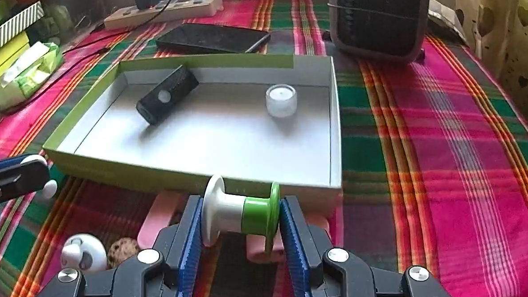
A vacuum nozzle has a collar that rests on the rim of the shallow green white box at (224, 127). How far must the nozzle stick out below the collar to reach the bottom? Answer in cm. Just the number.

3.5

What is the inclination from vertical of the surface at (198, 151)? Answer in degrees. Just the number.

89

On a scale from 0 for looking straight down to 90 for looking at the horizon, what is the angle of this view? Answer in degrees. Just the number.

43

